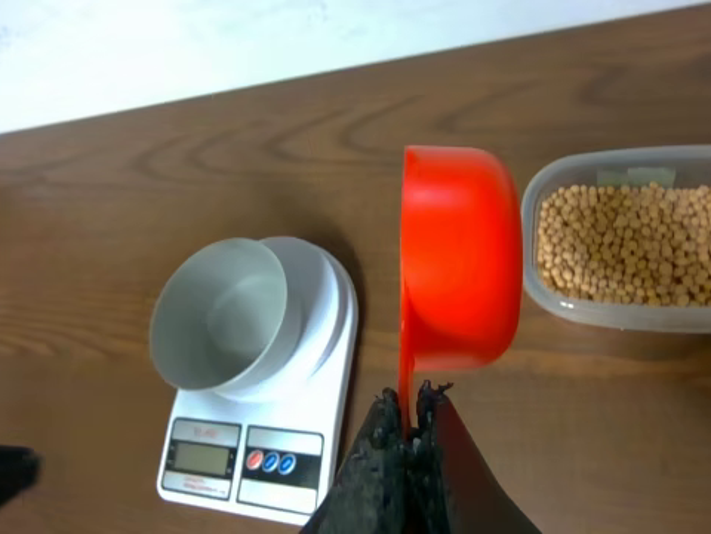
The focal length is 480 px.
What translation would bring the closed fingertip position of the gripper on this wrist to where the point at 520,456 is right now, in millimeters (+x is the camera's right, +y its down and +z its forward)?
(103, 93, 220)

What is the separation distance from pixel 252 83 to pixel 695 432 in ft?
1.87

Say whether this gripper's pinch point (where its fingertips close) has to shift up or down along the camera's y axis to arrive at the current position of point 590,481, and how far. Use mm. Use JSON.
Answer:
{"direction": "down", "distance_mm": 102}

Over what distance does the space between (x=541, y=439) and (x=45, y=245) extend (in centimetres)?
61.7

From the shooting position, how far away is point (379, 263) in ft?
1.39

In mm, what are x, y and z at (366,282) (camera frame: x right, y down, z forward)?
(11, 13, 421)

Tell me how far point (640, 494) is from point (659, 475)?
1.7 centimetres

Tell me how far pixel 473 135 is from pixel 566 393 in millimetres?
248

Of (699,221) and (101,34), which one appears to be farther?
(101,34)

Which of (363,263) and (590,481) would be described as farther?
(363,263)

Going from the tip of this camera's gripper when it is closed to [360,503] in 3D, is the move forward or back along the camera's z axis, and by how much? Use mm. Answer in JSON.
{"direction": "back", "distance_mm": 31}

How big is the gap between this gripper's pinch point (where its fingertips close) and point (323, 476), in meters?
0.28

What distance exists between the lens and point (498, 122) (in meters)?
0.44

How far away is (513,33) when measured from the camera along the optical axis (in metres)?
0.47

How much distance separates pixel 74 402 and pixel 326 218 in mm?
305

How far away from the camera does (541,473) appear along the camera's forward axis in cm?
30.5

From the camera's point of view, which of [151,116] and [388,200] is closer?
[388,200]

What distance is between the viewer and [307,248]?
16.15 inches

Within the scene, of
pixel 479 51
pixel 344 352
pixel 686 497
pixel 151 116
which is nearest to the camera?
pixel 686 497

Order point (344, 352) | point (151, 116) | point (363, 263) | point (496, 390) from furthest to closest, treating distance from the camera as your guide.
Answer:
1. point (151, 116)
2. point (363, 263)
3. point (344, 352)
4. point (496, 390)

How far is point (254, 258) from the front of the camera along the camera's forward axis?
1.275ft

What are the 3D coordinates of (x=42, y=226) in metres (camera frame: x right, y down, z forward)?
(-0.402, -0.053, 0.651)

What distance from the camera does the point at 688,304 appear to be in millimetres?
266

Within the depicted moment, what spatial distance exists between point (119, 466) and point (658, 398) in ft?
1.44

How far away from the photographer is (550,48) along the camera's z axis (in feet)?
1.50

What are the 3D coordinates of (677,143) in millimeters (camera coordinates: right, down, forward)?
(261, -100, 365)

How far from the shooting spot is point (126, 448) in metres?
0.45
